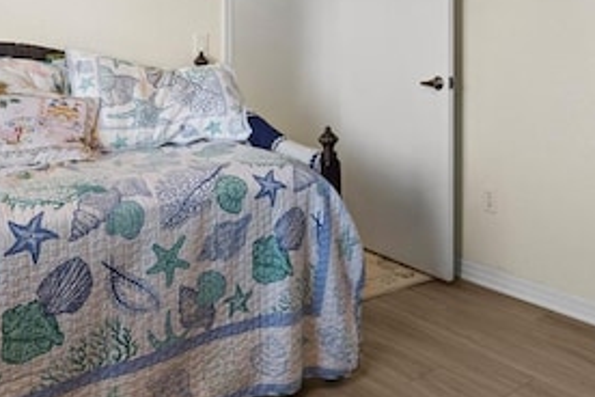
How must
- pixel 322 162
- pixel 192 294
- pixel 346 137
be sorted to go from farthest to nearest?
pixel 346 137
pixel 322 162
pixel 192 294

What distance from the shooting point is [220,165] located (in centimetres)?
188

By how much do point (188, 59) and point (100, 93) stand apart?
2.34 ft

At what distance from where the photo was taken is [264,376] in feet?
6.52

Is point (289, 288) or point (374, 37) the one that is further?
point (374, 37)

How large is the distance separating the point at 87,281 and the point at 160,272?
19 cm

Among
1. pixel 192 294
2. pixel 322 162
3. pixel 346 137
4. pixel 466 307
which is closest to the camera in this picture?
pixel 192 294

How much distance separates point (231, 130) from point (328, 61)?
152 centimetres

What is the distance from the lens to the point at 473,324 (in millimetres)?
2572

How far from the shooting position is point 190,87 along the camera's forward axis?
7.62ft

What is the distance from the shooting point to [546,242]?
271cm

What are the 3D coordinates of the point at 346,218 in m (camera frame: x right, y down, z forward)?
(0.16, 0.06, 2.04)

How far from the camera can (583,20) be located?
7.88 feet

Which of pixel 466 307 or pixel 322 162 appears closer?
pixel 322 162

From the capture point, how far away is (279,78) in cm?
411

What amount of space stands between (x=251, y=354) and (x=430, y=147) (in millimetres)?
1468

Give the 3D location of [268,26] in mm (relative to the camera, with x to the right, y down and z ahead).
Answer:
(-188, -1157, 4103)

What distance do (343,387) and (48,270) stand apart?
1024 mm

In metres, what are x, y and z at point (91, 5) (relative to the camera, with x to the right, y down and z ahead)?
(-0.86, -0.81, 2.60)

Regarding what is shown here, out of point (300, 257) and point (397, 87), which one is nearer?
point (300, 257)

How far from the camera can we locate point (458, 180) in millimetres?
3088

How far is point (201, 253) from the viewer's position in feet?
5.93

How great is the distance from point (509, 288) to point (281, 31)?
7.15 feet
